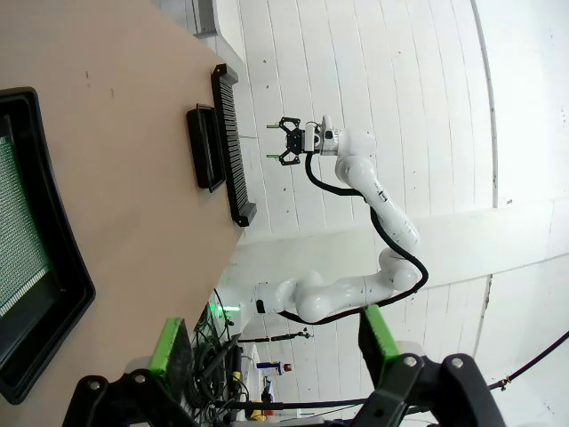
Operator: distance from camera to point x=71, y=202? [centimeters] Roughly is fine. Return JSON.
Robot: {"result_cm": 27}
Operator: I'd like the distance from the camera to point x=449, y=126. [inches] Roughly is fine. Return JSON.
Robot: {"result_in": 78}
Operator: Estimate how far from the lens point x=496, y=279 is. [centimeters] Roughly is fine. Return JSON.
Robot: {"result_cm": 220}
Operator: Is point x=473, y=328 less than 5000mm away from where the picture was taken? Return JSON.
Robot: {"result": true}
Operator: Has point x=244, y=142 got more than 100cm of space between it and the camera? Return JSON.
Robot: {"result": true}
